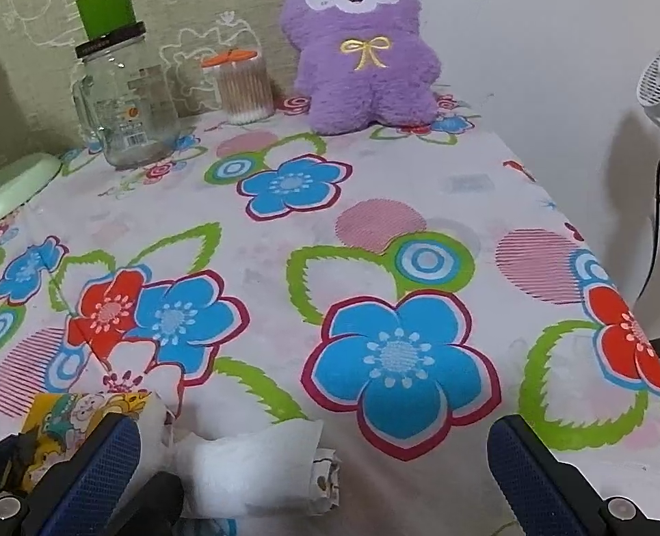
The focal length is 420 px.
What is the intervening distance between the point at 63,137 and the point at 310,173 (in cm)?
41.6

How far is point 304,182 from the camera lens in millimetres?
298

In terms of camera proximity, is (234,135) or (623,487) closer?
(623,487)

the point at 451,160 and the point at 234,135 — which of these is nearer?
the point at 451,160

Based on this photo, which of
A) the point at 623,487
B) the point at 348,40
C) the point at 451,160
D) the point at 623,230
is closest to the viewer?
the point at 623,487

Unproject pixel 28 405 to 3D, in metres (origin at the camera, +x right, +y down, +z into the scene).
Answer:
(-0.155, 0.068, 0.168)

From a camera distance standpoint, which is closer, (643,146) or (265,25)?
(265,25)

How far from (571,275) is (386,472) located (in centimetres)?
14.2

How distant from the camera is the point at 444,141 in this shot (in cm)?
33.2

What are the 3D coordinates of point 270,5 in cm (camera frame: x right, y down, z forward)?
(-6.4, -30.3, 41.2)

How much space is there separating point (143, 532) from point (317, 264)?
158 mm

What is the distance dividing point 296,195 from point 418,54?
188mm

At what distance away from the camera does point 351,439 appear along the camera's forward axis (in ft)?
0.47

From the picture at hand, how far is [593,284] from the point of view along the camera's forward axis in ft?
0.62

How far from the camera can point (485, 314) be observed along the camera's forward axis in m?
0.18

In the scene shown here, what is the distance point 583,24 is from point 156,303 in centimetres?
58.2

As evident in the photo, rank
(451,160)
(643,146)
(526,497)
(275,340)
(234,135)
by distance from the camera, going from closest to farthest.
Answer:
(526,497)
(275,340)
(451,160)
(234,135)
(643,146)

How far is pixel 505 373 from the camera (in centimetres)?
15.7

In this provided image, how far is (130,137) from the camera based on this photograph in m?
0.36

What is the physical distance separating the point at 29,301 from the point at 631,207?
0.82 meters

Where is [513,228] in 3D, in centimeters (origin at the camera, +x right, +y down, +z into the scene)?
(10.7, -2.4, 23.0)

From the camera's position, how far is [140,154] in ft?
1.22

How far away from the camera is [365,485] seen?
12.9 cm
